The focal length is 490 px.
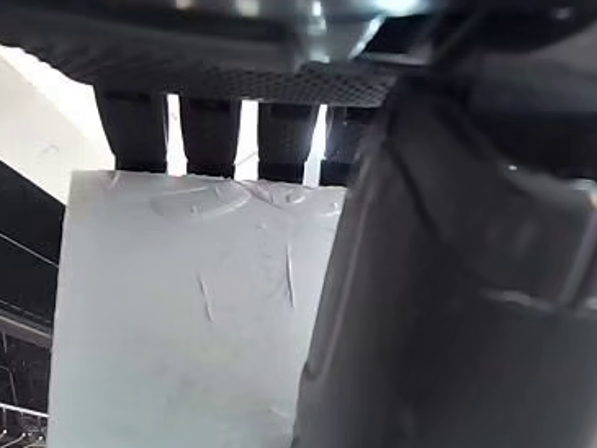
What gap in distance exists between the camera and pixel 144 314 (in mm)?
112

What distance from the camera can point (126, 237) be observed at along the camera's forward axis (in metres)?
0.114

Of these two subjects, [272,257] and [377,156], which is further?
[272,257]

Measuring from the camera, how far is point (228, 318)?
4.55 inches

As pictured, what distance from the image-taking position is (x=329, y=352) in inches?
2.96

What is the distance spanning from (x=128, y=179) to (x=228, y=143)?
26mm

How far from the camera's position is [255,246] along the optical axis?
119 millimetres

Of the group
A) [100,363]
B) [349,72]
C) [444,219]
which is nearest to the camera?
[444,219]

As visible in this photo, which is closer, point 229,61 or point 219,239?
point 229,61

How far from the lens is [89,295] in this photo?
11.0 cm

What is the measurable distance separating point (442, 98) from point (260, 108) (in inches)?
2.82

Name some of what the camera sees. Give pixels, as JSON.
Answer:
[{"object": "cup", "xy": [179, 336]}]

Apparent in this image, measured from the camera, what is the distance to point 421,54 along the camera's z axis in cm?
6.2

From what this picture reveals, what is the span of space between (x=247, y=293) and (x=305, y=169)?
0.133 feet

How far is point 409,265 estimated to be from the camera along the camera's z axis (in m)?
0.056

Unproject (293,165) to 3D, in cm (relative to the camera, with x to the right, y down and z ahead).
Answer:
(-0.1, -1.5, 13.0)

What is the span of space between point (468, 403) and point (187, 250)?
0.077 metres

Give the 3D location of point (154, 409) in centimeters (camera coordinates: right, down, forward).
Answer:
(-3.2, 4.1, 11.1)
